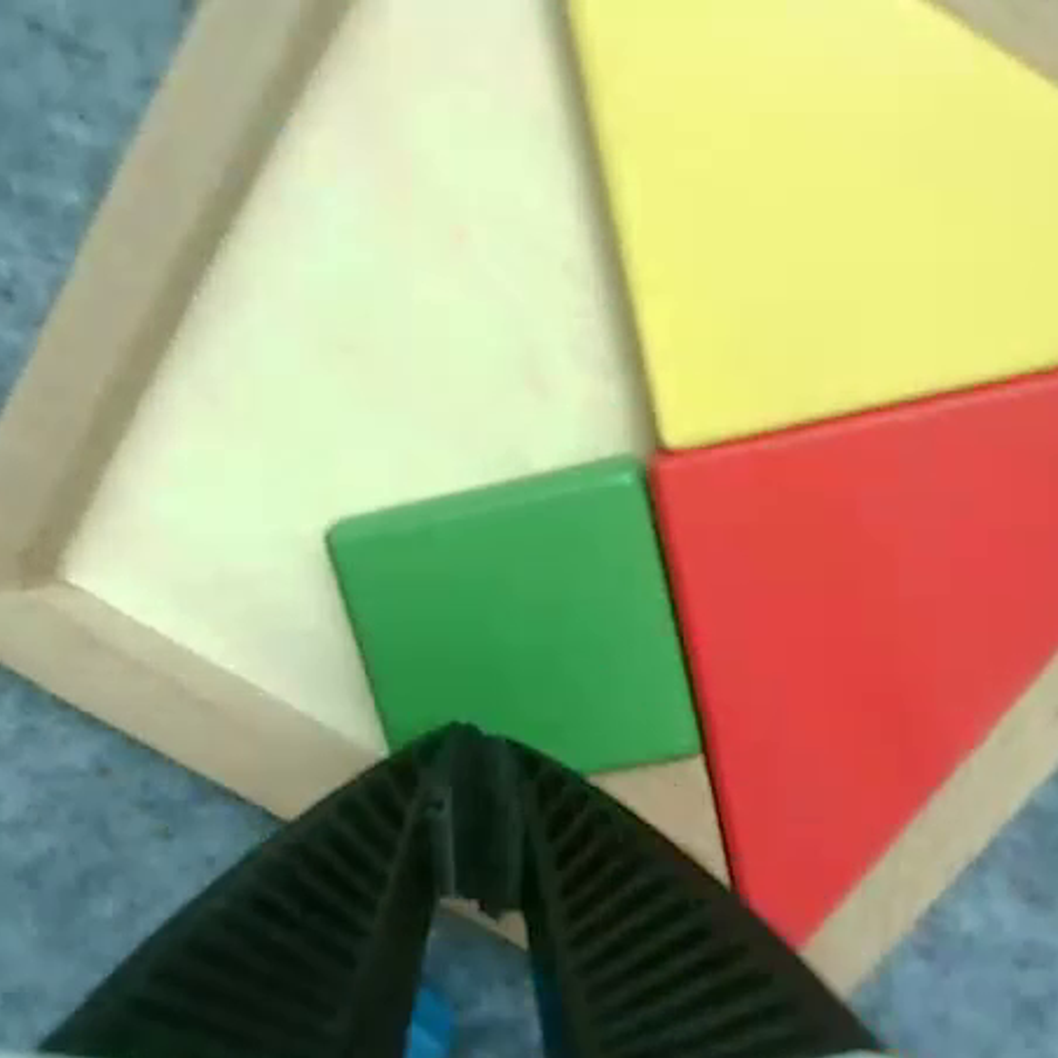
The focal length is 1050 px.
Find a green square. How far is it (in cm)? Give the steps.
Pixel: (518, 614)
Opposite edges: (364, 665), (669, 604)
Size in the image = sqrt((669 - 364)^2 + (665 - 604)^2) = 311 px
Real size: about 3.5 cm
Depth = focal length * real size / size in the image = 1050 * 3.5 / 311 = 11.8 cm
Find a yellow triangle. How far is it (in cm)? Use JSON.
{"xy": [874, 202], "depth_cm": 10.3}
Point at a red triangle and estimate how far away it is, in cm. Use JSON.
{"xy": [923, 586], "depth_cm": 11.2}
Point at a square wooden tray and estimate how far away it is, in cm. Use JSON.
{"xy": [92, 387], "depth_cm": 11.5}
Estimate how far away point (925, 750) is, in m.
0.118
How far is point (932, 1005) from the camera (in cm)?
13.7
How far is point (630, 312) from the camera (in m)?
0.109
